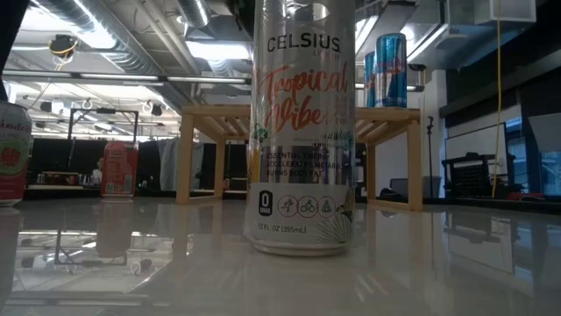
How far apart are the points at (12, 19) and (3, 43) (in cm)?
3.5
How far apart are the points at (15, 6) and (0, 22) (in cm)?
3.1
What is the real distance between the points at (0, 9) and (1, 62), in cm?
6.9
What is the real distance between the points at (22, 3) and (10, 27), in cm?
4.0
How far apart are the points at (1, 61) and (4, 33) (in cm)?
3.7
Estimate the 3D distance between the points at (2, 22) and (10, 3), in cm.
2.8
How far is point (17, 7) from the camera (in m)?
0.396
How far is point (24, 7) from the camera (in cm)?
40.4
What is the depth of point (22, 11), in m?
0.404
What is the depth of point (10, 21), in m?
0.392
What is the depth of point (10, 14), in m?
0.389
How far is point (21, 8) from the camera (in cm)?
40.1
